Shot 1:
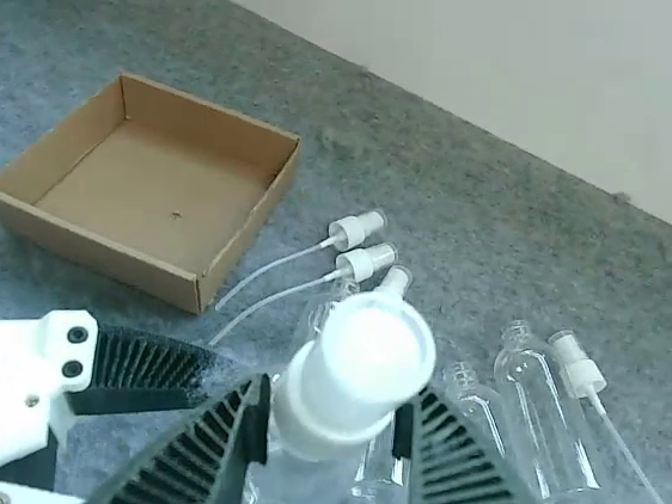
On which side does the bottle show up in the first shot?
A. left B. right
B.
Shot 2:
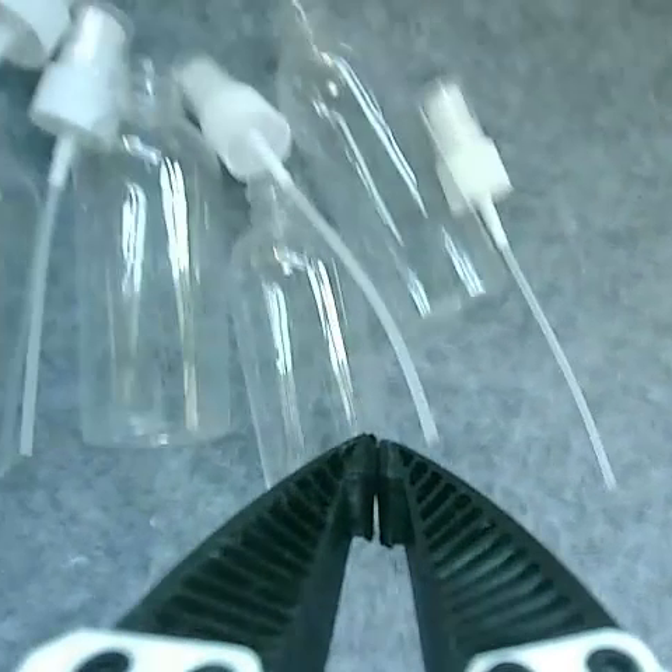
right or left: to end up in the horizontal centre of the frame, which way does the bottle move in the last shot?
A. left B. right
B.
